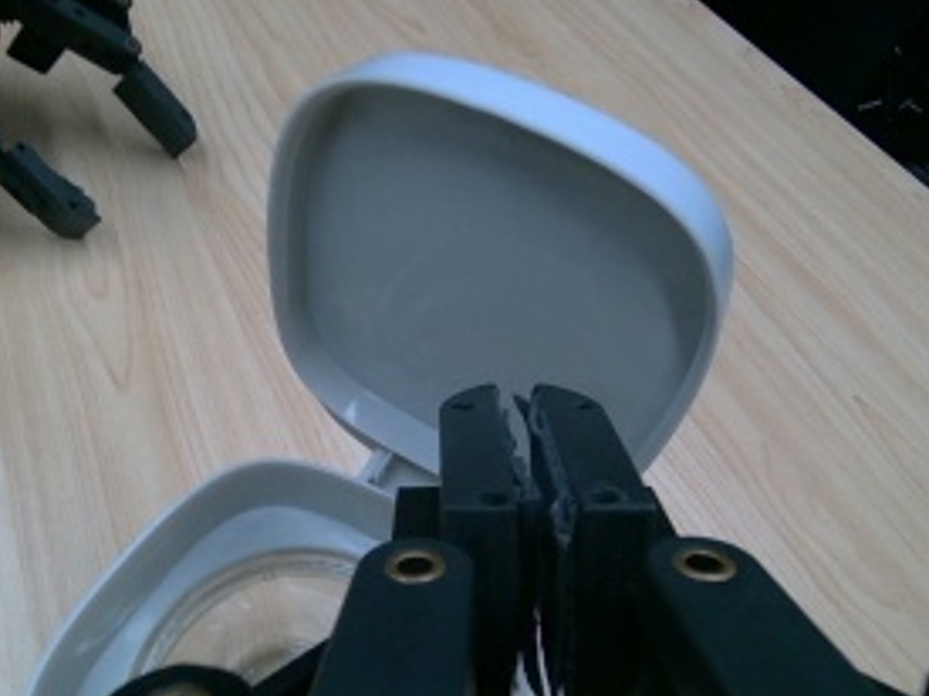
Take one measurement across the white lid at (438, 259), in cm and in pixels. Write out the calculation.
Actual span ≈ 7.6 cm
Endpoints: (270, 192), (706, 366)
Span in the image = sqrt((706 - 270)^2 + (366 - 192)^2) = 469 px
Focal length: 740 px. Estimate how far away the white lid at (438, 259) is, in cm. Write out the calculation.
Distance from the camera = focal length * actual span / span in the image = 740 * 7.6 / 469 = 12.0 cm
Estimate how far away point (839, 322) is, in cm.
36.0
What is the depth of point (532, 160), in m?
0.106
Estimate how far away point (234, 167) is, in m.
0.363
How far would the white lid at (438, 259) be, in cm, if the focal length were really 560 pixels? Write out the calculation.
Distance from the camera = focal length * actual span / span in the image = 560 * 7.6 / 469 = 9.1 cm
